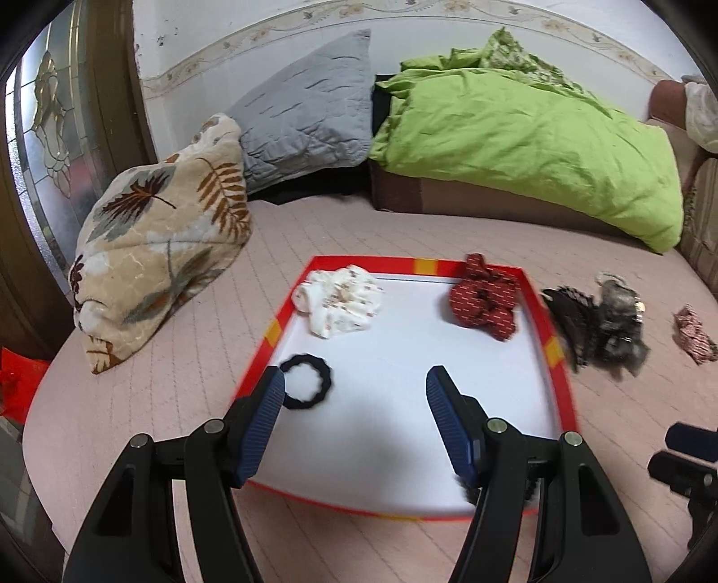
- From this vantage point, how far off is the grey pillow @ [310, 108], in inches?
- 16.7 in
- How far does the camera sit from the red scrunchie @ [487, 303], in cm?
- 25.6 cm
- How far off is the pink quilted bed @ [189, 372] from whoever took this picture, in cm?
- 25.0 cm
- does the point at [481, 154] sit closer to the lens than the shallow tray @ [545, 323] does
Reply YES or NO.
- NO
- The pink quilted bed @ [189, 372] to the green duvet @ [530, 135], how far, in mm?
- 586 mm
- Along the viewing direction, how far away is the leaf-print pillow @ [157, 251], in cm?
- 28.7 cm
